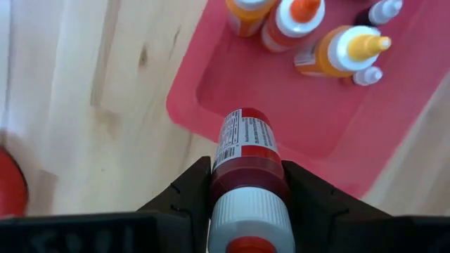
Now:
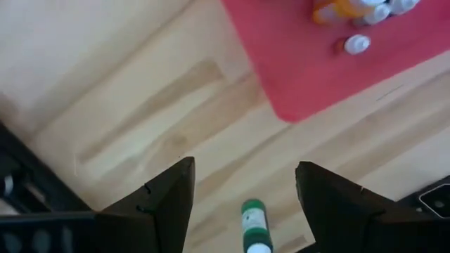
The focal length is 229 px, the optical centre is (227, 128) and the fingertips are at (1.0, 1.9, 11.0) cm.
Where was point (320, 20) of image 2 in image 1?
[304, 74]
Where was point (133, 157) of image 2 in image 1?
out of view
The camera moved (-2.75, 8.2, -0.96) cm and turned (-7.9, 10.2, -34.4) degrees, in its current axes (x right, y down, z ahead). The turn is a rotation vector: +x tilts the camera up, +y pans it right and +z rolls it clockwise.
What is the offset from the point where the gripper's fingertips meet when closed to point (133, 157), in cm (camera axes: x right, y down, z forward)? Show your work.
Match in image 1: out of view, so can't triangulate
Depth by eye ~ 32.1 cm
Right of the camera = (x - centre x) * depth / focal length = (133 - 227) * 32.1 / 229 = -13.2 cm
Down from the camera = (y - centre y) * depth / focal length = (157 - 128) * 32.1 / 229 = 4.1 cm
From the fingertips = (right, down, depth) - fingertips = (-13.2, 4.1, 32.1) - (1.0, 1.9, 11.0) = (-14.2, 2.2, 21.1) cm
Is that point where the fingertips would close? no
